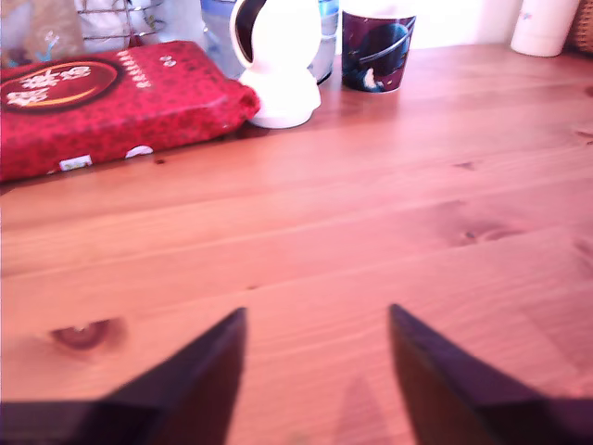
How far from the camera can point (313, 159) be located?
1.171 ft

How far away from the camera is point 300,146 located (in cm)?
37.6

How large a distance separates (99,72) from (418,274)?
316 mm

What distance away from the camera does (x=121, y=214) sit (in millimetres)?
292

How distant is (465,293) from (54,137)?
0.298 meters

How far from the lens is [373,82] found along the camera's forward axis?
1.543ft

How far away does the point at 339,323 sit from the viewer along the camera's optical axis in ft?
0.712

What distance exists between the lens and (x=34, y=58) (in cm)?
41.1

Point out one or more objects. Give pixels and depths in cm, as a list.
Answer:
- red packet (102, 103): 33.2 cm
- white round-topped ornament (278, 56): 35.5 cm
- small dark cup (374, 52): 44.5 cm

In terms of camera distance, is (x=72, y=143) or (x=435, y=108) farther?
(x=435, y=108)

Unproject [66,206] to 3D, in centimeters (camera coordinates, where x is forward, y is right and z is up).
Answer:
(30.0, -16.6, 1.4)

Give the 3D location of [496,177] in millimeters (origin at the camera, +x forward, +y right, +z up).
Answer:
(334, 157, 39)

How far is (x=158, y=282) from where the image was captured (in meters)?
0.241

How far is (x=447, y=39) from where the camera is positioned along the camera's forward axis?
63.2 centimetres

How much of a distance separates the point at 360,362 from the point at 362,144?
0.759ft

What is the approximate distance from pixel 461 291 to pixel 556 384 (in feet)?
0.205

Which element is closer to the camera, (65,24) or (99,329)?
(99,329)

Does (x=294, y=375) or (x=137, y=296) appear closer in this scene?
(x=294, y=375)
